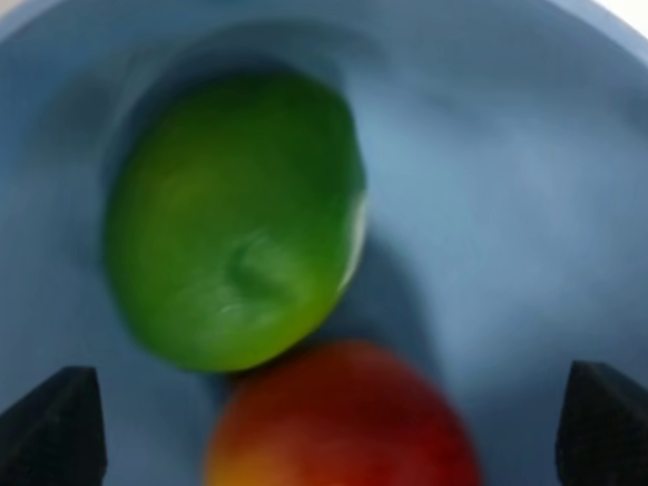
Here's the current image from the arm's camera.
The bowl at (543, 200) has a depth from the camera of 18.8 centimetres.
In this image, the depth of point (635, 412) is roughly 9.6 centimetres.
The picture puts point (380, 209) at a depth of 20.9 centimetres.
